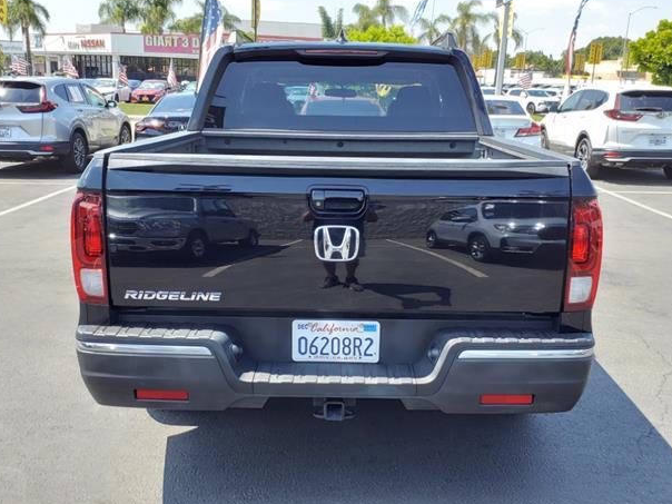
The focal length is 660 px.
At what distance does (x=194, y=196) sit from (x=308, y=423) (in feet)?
5.53

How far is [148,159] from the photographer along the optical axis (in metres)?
2.55

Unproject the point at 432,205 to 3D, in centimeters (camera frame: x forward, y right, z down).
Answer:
(256, 37, -18)

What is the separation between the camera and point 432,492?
310 cm

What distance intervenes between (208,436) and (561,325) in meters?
1.96

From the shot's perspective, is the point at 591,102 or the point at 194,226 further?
the point at 591,102

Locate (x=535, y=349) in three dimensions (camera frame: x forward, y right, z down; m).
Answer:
(2.58, 0.78, 0.38)

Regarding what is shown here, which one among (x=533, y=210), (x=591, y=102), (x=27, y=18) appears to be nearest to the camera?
(x=533, y=210)

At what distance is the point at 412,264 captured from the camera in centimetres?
261

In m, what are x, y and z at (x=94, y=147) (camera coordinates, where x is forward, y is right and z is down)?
(14.02, -5.09, -2.20)

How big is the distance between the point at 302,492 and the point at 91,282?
136 centimetres

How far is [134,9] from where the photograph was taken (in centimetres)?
6301

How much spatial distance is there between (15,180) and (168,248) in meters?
11.0

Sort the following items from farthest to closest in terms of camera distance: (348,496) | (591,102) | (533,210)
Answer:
(591,102) → (348,496) → (533,210)

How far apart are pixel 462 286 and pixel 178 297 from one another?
3.71 ft

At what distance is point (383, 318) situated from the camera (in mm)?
2716

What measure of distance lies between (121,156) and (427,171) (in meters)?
1.18

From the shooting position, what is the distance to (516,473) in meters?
3.25

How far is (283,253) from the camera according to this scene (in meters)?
2.60

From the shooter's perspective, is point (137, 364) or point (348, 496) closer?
point (137, 364)

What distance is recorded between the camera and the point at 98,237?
2.60 meters

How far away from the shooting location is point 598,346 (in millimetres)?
4822

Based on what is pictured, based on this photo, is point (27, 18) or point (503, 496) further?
point (27, 18)
